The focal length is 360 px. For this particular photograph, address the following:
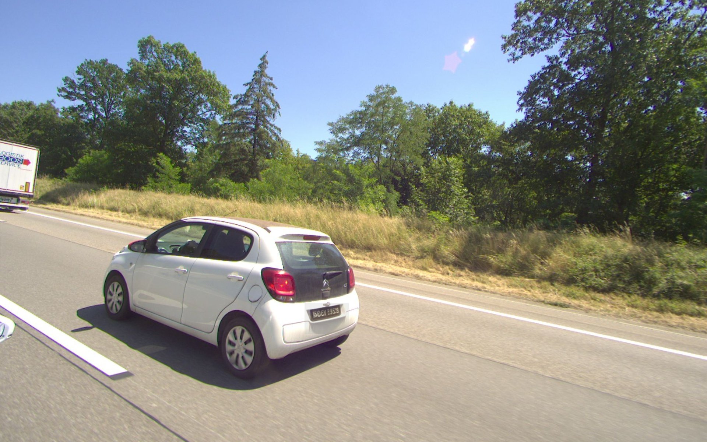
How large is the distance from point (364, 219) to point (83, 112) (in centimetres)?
5754

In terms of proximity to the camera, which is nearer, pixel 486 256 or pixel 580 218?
pixel 486 256

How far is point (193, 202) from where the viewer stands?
2708 centimetres

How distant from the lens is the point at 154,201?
28532 mm

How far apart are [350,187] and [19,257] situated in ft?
57.6

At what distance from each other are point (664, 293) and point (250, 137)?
30.9 m

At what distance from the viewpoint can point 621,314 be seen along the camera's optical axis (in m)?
10.7

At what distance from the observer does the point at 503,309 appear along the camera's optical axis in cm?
967

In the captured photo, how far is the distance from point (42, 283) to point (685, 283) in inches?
644

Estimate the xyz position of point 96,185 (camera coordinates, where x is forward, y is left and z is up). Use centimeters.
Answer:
(4372, 3108, 531)

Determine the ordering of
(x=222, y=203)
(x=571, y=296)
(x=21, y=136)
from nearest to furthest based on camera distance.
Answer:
(x=571, y=296), (x=222, y=203), (x=21, y=136)

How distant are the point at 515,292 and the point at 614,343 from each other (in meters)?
5.14

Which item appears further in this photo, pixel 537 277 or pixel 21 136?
pixel 21 136

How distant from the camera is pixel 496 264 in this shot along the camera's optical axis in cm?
1417

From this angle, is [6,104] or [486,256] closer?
[486,256]

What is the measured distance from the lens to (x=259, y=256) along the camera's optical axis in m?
3.96

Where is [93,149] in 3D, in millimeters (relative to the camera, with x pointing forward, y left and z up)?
(53514, 38514, 11529)

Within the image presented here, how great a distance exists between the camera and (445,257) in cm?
1540

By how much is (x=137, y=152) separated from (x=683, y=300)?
153ft

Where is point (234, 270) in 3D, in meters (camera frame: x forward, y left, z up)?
(3.68, 1.22, -0.39)

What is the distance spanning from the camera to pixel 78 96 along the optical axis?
50.7 meters

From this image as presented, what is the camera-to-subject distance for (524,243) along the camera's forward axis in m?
14.8

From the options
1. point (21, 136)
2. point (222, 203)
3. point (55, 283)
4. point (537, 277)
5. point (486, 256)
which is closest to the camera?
point (55, 283)
